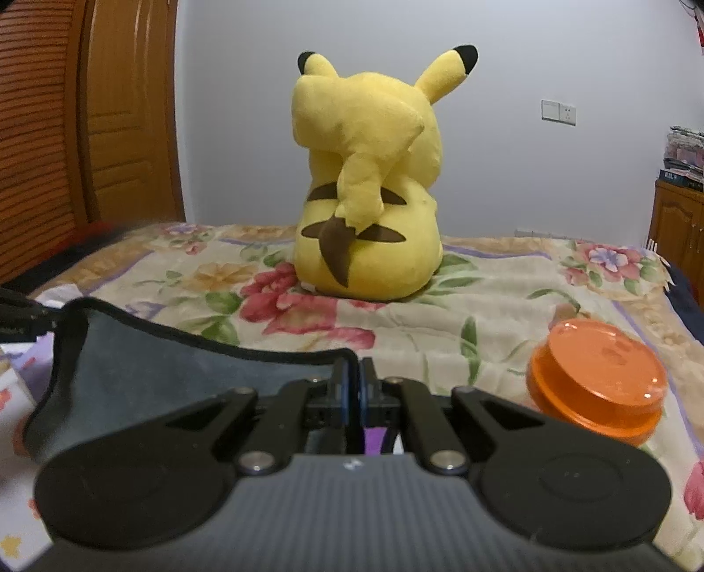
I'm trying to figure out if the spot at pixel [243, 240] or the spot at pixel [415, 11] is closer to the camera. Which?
spot at pixel [243, 240]
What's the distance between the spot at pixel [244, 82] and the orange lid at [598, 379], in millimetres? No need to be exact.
1739
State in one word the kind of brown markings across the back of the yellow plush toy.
Stripes
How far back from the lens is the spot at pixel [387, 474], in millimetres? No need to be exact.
53
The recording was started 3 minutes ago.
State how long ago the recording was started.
3 minutes ago
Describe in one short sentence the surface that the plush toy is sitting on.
It is sitting on a bed-like surface covered with a floral spread.
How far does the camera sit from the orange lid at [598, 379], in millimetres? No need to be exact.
107
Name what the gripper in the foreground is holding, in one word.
Cloth
